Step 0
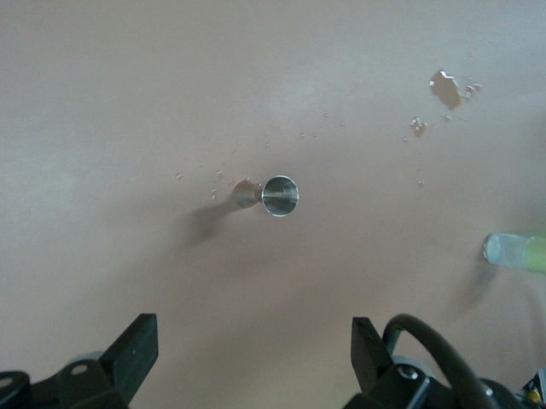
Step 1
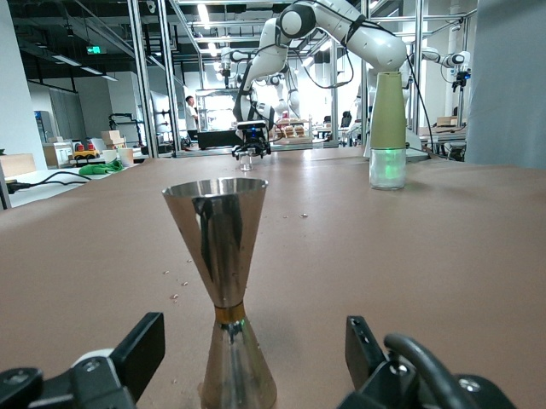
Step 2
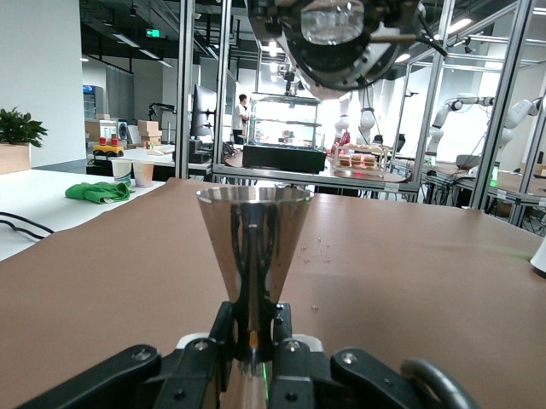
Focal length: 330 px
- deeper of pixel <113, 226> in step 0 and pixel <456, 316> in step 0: pixel <456, 316> in step 0
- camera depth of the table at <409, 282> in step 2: 56.2 centimeters
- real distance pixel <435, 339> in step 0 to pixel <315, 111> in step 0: 45.7 centimeters
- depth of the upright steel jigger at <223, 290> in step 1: 15.6 centimeters
